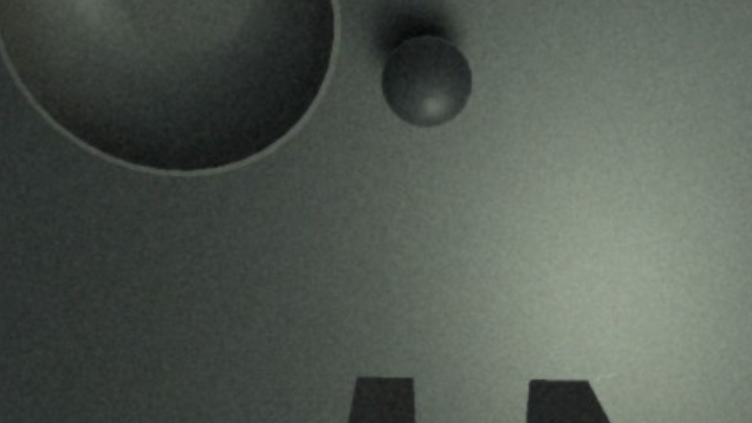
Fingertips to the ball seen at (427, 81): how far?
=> Close to 350mm.
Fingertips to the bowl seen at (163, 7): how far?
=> Close to 404mm.
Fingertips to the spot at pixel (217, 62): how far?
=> Close to 403mm.
